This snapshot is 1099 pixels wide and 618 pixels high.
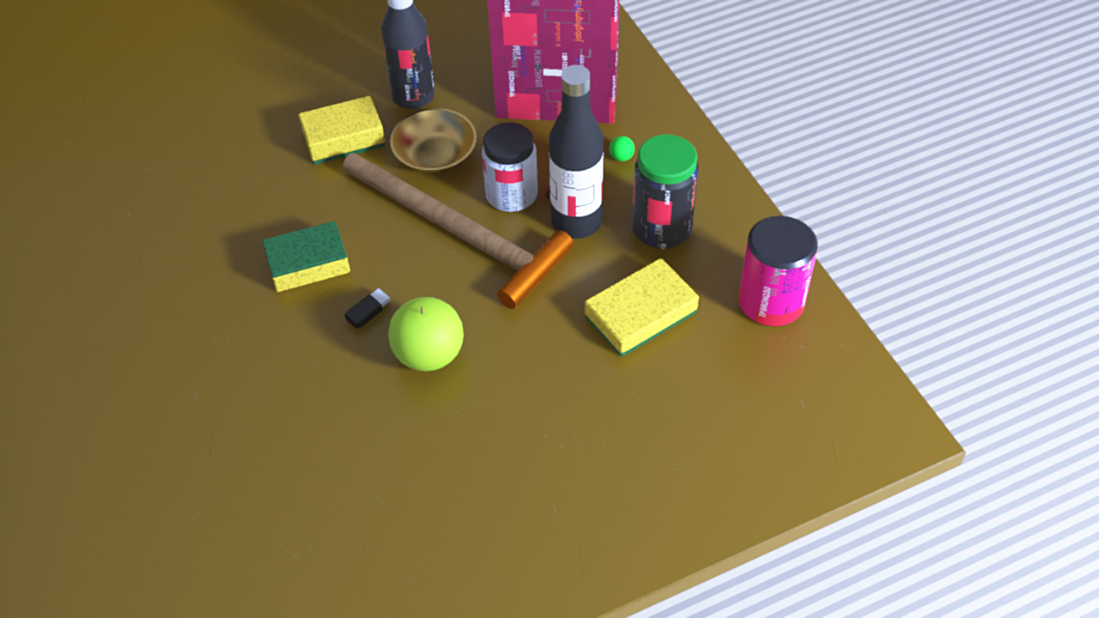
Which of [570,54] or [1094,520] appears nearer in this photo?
[570,54]

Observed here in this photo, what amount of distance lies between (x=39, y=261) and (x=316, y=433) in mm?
425

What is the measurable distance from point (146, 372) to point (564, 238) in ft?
1.60

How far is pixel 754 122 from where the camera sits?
273.1cm

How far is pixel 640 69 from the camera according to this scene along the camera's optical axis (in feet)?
5.61

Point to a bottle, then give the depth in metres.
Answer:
(576,159), 1.431 metres

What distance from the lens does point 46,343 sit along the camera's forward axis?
1.46 metres

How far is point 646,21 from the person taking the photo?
2.93 m

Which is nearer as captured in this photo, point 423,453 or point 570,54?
point 423,453

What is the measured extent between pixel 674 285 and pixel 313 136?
48.7 centimetres

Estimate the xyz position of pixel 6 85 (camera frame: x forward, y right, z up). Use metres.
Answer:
(1.715, -0.711, 0.293)

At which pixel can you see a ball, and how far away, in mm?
(622, 148), 1588 mm

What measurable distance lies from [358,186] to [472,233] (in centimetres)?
17.5

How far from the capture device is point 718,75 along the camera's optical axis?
2819mm

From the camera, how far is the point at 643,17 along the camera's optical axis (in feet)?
9.63

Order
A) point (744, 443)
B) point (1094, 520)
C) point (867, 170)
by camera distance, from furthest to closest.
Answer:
1. point (867, 170)
2. point (1094, 520)
3. point (744, 443)

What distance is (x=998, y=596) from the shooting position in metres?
2.09

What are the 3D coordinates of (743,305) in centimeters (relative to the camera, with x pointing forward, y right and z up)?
(145.8, 21.6, 0.3)

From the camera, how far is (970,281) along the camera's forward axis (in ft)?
8.09
